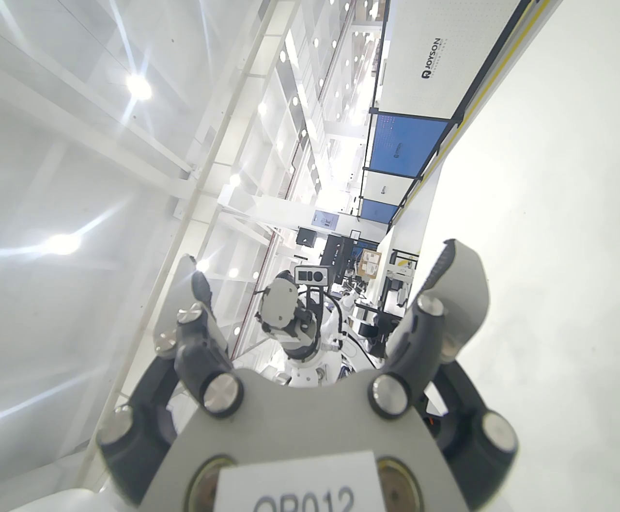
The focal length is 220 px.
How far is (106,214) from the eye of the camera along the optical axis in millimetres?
2702

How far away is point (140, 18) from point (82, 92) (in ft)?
3.61

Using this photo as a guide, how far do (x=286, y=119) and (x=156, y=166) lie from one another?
2646 mm

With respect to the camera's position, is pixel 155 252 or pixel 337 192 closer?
pixel 155 252

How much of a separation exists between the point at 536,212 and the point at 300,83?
525.1 cm

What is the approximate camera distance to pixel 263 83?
3610mm

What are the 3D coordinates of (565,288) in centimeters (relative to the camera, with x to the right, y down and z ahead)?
(19.8, 4.0, 17.8)

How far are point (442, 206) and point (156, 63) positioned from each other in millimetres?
3896

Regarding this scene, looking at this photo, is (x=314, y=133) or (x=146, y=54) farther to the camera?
(x=314, y=133)

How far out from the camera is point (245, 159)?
12.829 ft

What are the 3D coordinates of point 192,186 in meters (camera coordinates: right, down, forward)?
(-2.149, -0.848, 3.445)

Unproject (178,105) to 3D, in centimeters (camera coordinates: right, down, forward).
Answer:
(-209.9, -189.6, 305.6)

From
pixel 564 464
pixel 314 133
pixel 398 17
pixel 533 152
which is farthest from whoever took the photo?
pixel 314 133

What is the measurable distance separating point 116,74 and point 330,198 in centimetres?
416.0

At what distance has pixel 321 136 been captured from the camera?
543.0 centimetres

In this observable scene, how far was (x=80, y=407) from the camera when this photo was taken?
3046 mm

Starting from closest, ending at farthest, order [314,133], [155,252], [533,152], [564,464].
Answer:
[564,464], [533,152], [155,252], [314,133]

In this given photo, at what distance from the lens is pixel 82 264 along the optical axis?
263.3cm

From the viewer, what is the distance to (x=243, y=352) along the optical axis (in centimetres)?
467.8

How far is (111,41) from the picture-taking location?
7.592 feet

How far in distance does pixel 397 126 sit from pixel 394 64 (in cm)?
73.5

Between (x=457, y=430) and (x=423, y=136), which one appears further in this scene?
(x=423, y=136)

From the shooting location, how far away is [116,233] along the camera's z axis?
2847mm
